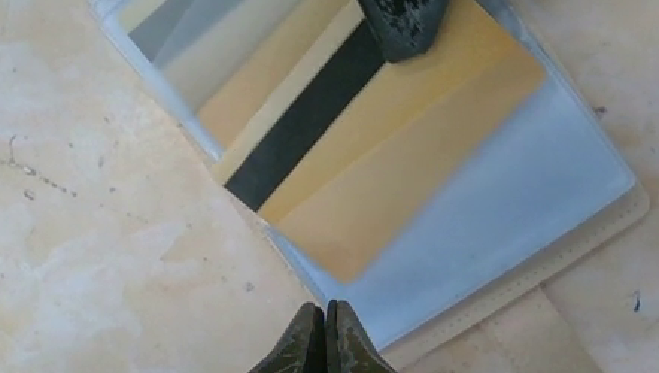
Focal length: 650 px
Q: Depth estimate for point x=519, y=12, please. [cm] Digits only.
A: 19.0
Q: distance camera point x=516, y=136
[cm] Digits only.
A: 18.4
Q: How much distance separates the camera from the card at x=382, y=151 (cm)? Digits only.
A: 18.8
Q: Depth of point x=452, y=257 from the viewer (cm)? Digits only.
A: 18.6
Q: Work out how far the card at x=382, y=151 is from point x=516, y=136. [cm] Digits only.
A: 3.8
Q: how far point x=606, y=123 from point x=577, y=209
[cm] Digits only.
A: 3.0
Q: What's the as-the-crow-flies distance from point x=640, y=357 to point x=452, y=257 (cm)? Digits only.
A: 6.9
